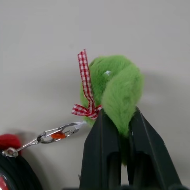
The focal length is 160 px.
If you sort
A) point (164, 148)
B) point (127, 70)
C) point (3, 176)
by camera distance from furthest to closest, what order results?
point (3, 176)
point (127, 70)
point (164, 148)

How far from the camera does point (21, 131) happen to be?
0.17 metres

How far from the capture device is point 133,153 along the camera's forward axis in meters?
0.06

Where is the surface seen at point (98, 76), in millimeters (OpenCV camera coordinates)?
(3, -12, 103)

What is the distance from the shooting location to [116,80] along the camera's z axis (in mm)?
79

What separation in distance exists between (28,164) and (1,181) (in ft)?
0.08

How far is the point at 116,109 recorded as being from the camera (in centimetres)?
7.0

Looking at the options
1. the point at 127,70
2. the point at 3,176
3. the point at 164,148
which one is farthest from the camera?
the point at 3,176

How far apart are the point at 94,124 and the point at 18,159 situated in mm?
118

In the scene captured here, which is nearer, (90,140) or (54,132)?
(90,140)

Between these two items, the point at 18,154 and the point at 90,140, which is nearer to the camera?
the point at 90,140

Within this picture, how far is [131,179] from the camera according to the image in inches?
2.63

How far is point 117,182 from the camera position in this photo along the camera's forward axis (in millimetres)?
64

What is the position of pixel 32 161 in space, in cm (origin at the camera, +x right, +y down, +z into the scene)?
(-6.2, 6.6, 15.5)

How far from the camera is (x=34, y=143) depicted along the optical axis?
158 mm

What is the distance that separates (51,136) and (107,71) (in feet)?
0.29

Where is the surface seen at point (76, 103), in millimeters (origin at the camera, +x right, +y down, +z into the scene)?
(-18, 9, 159)

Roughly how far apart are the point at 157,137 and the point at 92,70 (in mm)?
61

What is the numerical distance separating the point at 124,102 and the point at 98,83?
35 mm

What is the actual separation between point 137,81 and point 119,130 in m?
0.03

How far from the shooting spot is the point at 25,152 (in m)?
0.16

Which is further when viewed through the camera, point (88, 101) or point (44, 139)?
point (44, 139)

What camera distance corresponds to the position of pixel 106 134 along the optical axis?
0.212ft
